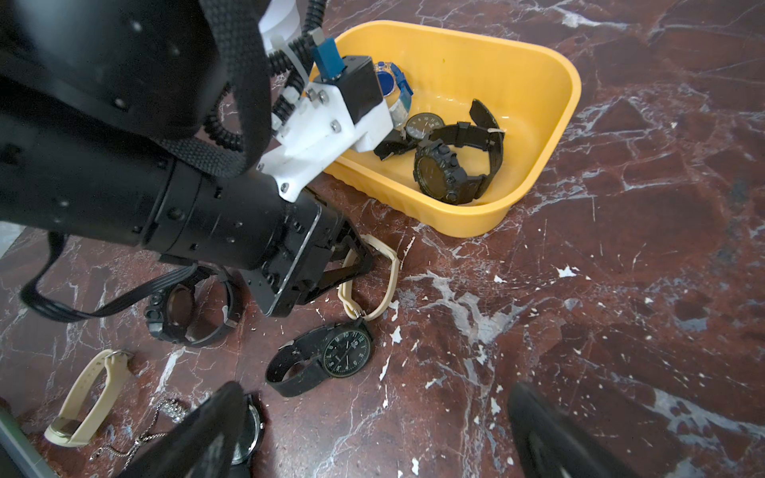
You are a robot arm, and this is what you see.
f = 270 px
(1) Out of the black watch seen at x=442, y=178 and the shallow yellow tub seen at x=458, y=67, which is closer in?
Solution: I'd say the black watch.
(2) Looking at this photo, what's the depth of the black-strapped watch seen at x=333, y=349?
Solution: It's about 20.3cm away.
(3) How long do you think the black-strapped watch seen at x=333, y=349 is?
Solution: It's 9.0cm long.
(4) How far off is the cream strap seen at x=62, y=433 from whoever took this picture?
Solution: 22.7cm from the camera.
